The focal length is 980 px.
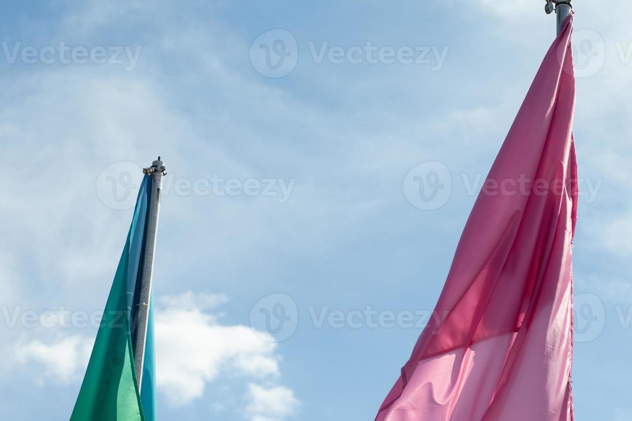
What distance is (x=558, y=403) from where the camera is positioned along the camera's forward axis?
1024 centimetres

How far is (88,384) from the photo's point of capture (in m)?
14.3

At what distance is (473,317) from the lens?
11216 millimetres

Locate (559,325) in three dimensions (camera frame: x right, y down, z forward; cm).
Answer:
(265, 125, 1066)

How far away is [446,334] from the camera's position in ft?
36.3

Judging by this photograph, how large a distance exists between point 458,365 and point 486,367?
0.31 m

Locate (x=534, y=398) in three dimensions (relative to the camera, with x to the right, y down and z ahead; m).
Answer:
(2.29, 1.96, 10.25)

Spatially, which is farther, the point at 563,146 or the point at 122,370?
the point at 122,370

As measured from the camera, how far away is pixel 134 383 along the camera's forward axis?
14120mm

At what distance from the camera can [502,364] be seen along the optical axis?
10876mm

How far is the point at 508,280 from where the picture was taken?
11.3 metres

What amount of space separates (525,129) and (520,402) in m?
3.38

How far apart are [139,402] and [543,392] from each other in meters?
6.01

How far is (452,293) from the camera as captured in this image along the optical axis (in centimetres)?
1124

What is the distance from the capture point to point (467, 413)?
419 inches

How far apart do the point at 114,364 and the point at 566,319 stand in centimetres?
680

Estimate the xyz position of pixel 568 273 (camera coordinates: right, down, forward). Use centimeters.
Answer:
(284, 71, 1099)

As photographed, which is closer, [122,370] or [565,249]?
[565,249]

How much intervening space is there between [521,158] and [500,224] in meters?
0.87

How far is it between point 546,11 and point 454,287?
12.7 feet

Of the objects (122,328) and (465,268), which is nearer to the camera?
(465,268)
